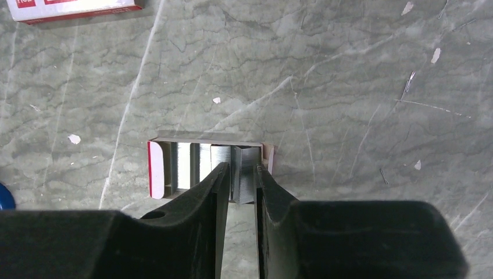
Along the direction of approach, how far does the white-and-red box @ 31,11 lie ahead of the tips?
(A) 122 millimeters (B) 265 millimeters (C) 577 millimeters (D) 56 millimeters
D
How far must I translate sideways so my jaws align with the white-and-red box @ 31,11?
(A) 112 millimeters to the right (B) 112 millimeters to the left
B
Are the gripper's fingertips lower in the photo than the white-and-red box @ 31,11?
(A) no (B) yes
B
